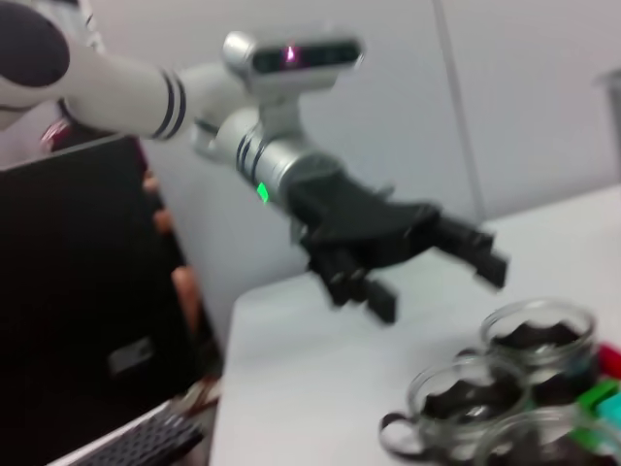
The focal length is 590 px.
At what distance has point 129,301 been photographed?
2.402 ft

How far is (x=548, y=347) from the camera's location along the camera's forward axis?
16.18 inches

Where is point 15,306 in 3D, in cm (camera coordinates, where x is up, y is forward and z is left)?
(-8.0, 67.7, 34.3)

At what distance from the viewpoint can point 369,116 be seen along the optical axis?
760 millimetres

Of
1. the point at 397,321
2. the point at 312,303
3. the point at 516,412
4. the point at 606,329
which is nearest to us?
the point at 516,412

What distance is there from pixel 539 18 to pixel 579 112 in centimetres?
13.1

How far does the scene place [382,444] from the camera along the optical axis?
16.07 inches

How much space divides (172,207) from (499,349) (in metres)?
0.506

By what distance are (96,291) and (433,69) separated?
1.631 feet

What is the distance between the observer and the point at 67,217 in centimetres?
67.2

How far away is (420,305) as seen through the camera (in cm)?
59.2

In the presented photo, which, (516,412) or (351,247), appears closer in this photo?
(516,412)

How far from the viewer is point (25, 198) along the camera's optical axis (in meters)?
0.652

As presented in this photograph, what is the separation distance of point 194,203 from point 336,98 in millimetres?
230

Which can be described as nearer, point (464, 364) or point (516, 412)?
point (516, 412)

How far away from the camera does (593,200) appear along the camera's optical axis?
28.98 inches

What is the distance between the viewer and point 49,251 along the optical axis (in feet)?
2.213

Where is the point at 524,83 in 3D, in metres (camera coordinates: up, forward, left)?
(0.194, 0.758, -0.266)

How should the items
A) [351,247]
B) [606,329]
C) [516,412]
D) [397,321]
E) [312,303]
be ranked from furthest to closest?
[312,303] > [397,321] > [606,329] > [351,247] > [516,412]

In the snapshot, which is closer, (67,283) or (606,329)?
(606,329)

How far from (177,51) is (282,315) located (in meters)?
0.345

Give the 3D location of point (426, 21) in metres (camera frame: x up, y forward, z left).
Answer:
(0.264, 0.729, -0.136)
